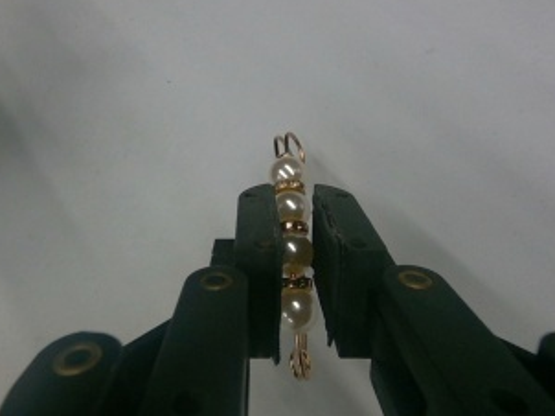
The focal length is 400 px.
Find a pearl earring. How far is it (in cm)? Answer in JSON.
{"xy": [298, 297], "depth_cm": 9.1}
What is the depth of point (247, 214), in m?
0.09
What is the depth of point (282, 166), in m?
0.11
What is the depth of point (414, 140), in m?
0.14
